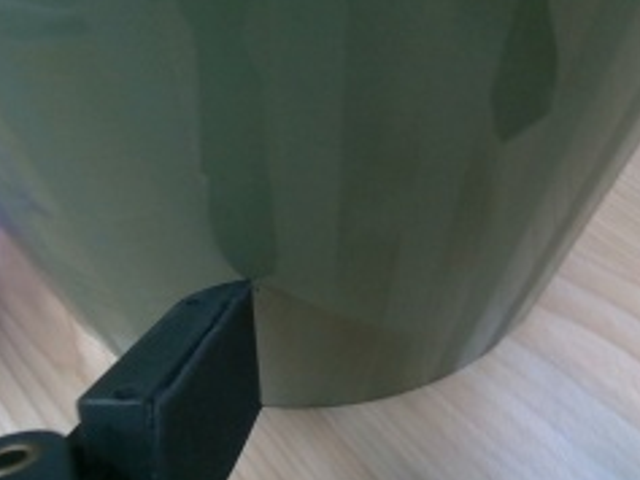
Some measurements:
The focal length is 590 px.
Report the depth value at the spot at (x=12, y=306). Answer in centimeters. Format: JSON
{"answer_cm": 17}

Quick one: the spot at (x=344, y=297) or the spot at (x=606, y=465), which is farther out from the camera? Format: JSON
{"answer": "spot at (x=606, y=465)"}

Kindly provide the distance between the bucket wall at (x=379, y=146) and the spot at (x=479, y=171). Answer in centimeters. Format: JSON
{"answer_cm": 2}

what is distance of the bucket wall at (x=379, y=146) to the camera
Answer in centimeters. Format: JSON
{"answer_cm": 8}

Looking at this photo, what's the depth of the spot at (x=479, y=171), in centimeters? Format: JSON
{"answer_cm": 9}

